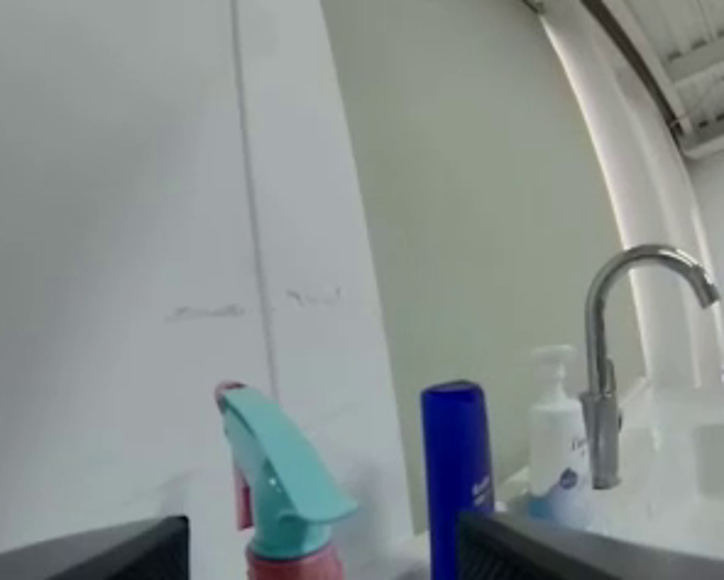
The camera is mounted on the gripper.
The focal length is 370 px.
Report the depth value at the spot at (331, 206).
approximately 279 millimeters
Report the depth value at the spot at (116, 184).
approximately 189 millimeters
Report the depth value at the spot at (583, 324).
approximately 888 millimeters
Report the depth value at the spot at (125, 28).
approximately 216 millimeters
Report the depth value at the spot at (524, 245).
approximately 761 millimeters
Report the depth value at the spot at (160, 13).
approximately 235 millimeters
